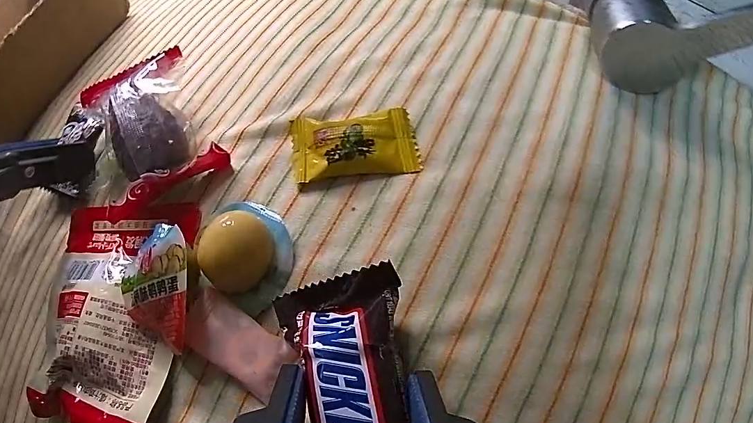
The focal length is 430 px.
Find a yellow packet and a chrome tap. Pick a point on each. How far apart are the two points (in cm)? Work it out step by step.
Yellow packet: pixel (370, 144), depth ~ 15.4 cm
Chrome tap: pixel (641, 46), depth ~ 12.5 cm
Gap across the image ~ 11.7 cm
Depth gap = 15.4 - 12.5 = 2.9 cm
Total distance = sqrt(gap across the image**2 + depth gap**2) = sqrt(11.7**2 + 2.9**2) = 12.1 cm
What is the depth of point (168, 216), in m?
0.16
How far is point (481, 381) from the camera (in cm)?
12.7
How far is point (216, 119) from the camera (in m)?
0.18
